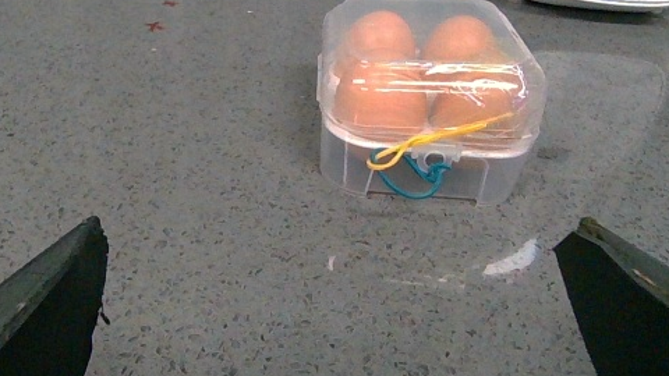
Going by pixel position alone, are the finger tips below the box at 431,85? Yes
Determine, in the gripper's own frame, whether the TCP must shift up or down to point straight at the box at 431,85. Down
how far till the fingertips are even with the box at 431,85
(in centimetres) 13.4 centimetres
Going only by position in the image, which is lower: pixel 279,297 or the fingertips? Pixel 279,297
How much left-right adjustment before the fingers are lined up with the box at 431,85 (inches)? Right: 2.1 inches
